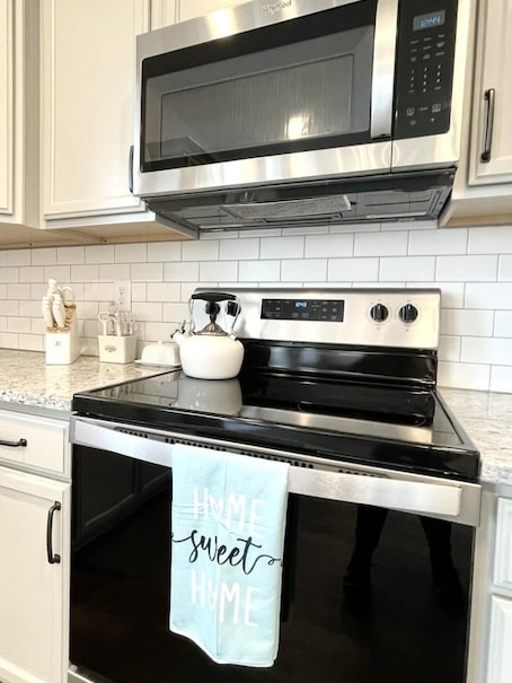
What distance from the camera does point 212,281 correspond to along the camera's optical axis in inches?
62.4

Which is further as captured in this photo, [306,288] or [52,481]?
[306,288]

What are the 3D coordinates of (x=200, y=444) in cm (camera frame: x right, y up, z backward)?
(-11, -20, -87)

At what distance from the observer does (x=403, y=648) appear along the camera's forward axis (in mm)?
776

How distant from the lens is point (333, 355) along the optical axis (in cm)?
137

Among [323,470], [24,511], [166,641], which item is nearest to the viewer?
[323,470]

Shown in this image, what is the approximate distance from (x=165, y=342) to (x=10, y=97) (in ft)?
3.13

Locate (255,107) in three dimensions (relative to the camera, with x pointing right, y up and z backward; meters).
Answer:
(0.00, 0.57, -1.09)

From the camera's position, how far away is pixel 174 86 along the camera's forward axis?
1.16 m

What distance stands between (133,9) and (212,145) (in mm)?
566

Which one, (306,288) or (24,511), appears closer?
(24,511)

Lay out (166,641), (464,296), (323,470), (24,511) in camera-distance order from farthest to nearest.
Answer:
(464,296)
(24,511)
(166,641)
(323,470)

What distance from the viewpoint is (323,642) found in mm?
816

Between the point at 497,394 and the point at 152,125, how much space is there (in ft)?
3.94

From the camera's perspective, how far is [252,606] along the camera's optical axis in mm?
818

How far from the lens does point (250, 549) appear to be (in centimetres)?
81

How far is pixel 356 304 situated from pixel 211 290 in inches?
19.2

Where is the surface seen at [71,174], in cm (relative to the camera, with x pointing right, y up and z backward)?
(-62, 55, -144)

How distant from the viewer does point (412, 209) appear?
1264 mm

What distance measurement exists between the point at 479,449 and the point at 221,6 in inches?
48.0

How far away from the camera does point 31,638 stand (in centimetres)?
115

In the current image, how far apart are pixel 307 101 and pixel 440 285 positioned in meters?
0.65

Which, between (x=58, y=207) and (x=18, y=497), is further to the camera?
(x=58, y=207)
